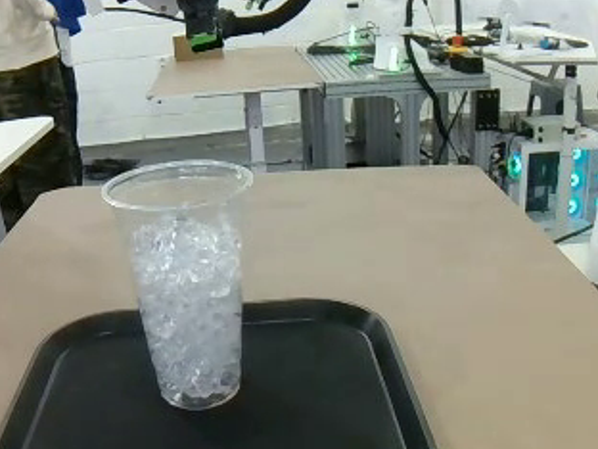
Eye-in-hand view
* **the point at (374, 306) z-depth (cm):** 57
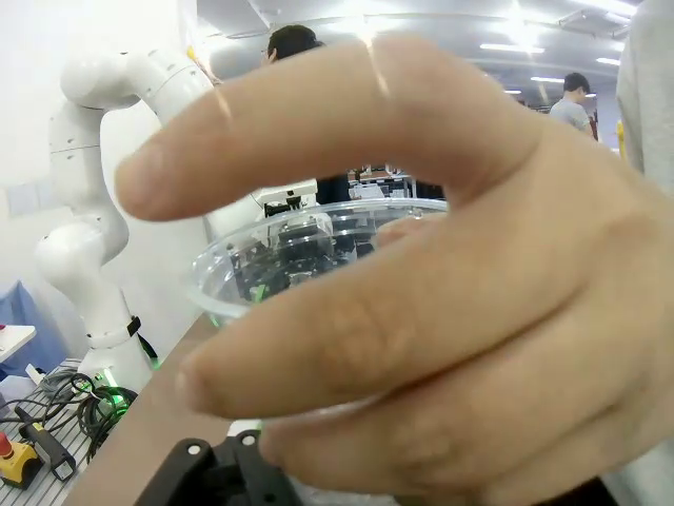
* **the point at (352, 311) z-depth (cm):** 7
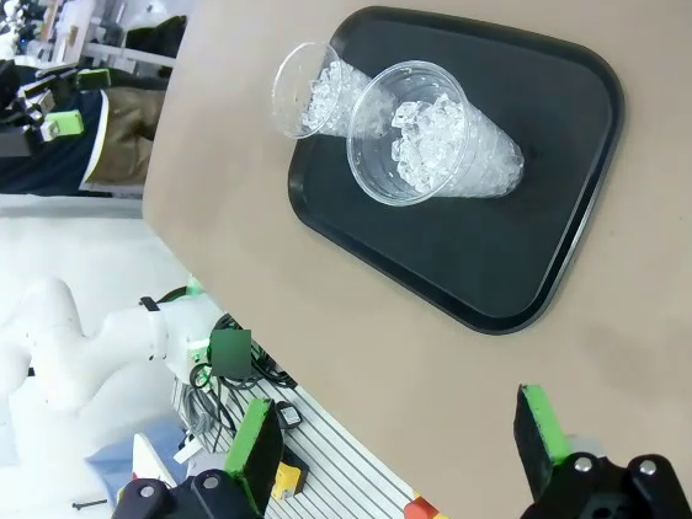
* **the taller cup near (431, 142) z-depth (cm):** 29
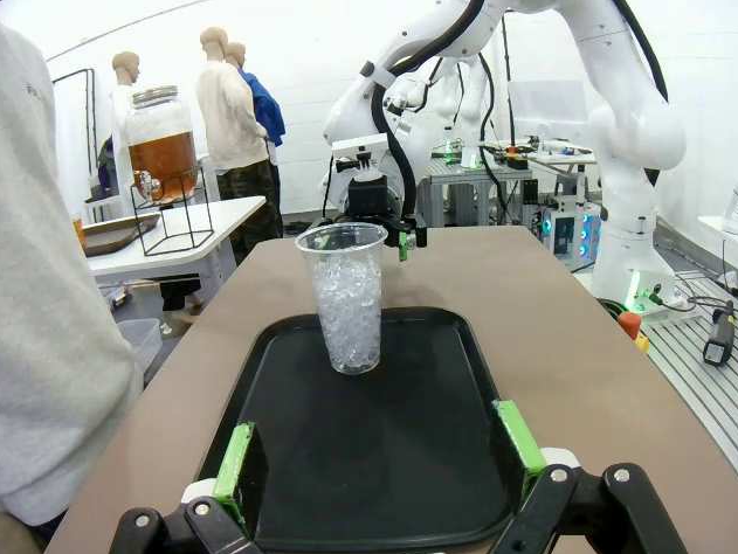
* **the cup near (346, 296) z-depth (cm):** 41
